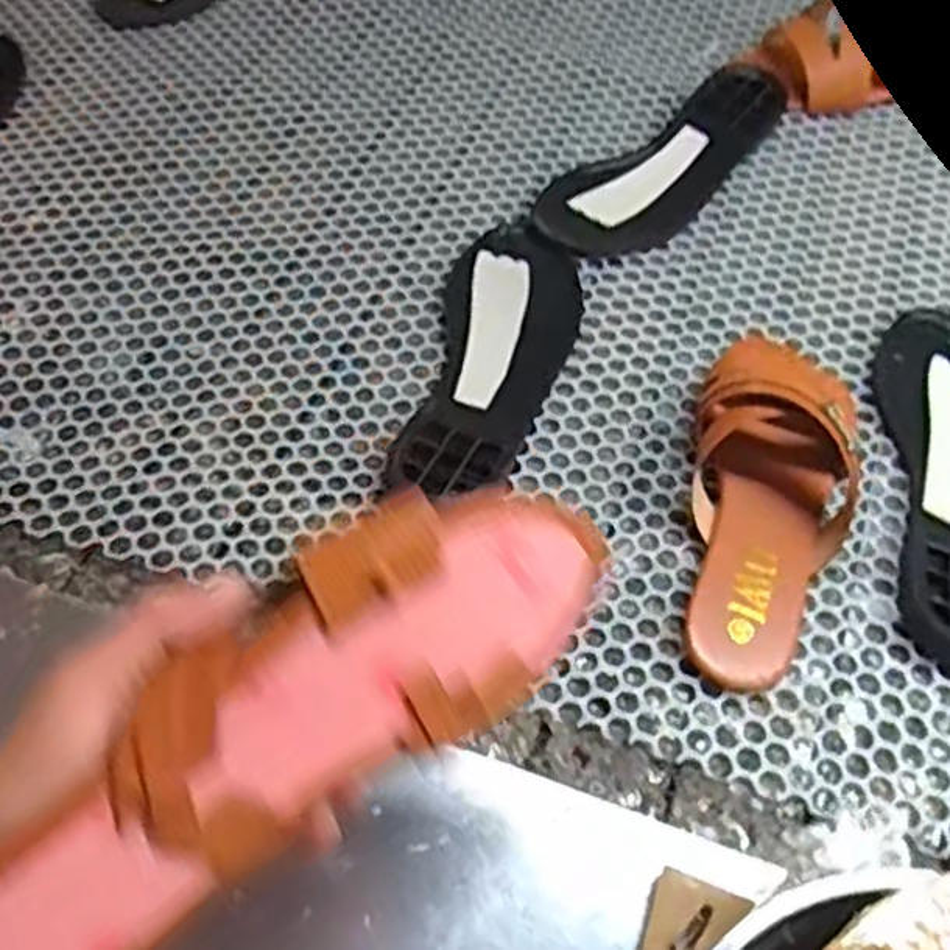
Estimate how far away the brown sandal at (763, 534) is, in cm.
53.7
